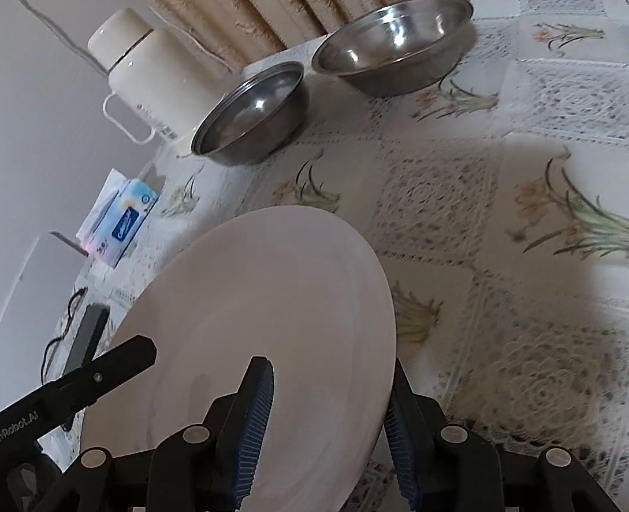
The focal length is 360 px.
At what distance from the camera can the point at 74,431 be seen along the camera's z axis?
0.308 meters

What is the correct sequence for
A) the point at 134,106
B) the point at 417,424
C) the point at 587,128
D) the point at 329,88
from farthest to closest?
1. the point at 134,106
2. the point at 329,88
3. the point at 587,128
4. the point at 417,424

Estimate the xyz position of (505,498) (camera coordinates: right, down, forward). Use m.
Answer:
(0.044, 0.055, 0.059)

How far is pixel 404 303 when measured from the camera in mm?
185

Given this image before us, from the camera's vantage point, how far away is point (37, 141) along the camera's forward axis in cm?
75.3

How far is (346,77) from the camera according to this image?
0.910ft

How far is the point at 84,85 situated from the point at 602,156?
46.36 inches

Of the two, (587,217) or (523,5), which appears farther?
(523,5)

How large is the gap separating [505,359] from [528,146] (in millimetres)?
139

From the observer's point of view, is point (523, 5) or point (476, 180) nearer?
point (476, 180)

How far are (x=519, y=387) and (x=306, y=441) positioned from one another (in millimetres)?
94

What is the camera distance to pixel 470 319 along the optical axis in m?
0.159

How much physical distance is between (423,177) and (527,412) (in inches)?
6.28

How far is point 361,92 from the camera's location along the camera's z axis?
31.7 centimetres

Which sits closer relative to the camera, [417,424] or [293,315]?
[417,424]

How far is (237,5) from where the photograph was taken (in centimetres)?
70.0

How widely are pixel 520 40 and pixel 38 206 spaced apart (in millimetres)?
1125

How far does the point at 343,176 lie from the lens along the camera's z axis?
270mm

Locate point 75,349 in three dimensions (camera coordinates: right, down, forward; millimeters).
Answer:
(-315, 118, 380)

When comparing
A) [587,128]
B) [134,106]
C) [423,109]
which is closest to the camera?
[587,128]

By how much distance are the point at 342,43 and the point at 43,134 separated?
0.925 meters

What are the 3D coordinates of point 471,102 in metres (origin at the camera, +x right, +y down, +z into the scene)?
(0.121, -0.121, 0.240)

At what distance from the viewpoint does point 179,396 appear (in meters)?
0.188
